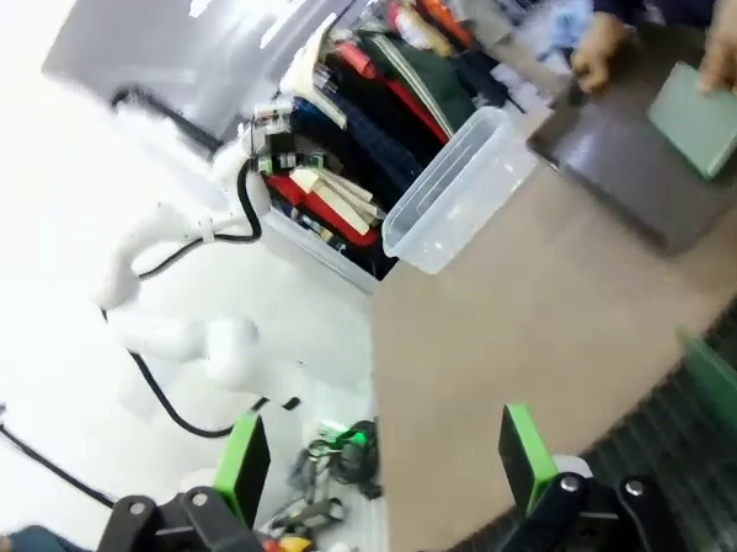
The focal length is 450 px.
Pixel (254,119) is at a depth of 0.9 m.
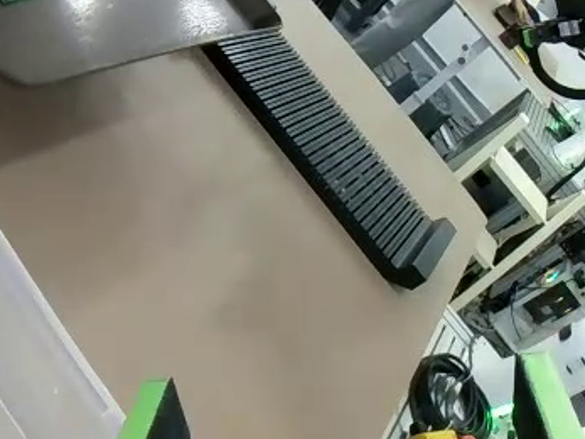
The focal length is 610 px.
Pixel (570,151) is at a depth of 2.4 m.
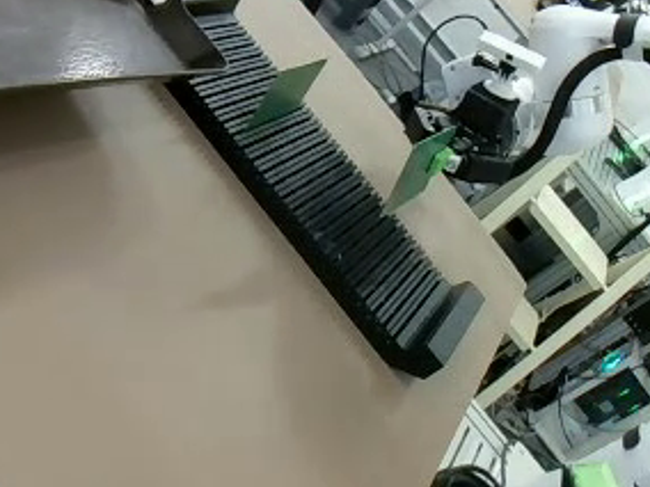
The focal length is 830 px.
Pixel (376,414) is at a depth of 0.7 m.
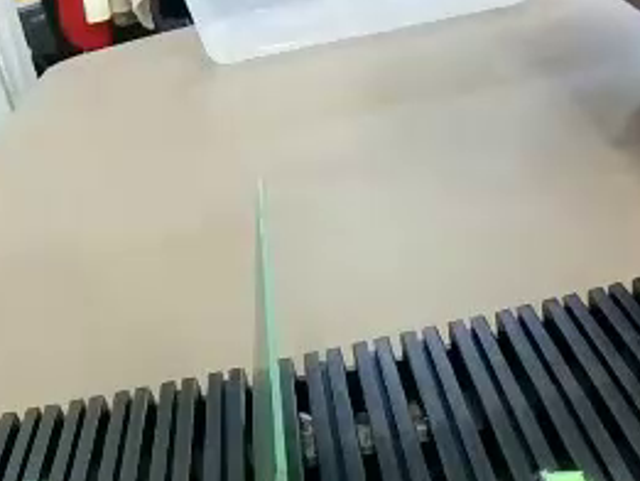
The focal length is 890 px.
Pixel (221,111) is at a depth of 0.6 m.
